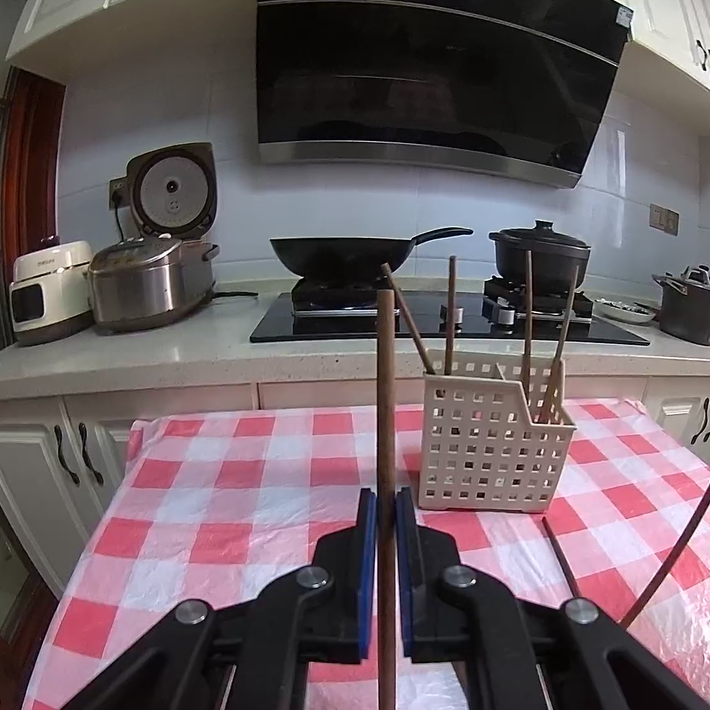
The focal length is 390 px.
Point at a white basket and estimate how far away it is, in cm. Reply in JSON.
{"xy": [484, 456], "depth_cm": 35.6}
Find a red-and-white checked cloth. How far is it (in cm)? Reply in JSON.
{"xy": [223, 502], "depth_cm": 38.8}
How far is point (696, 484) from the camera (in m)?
0.41
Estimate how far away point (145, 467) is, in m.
0.43
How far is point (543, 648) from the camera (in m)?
0.06
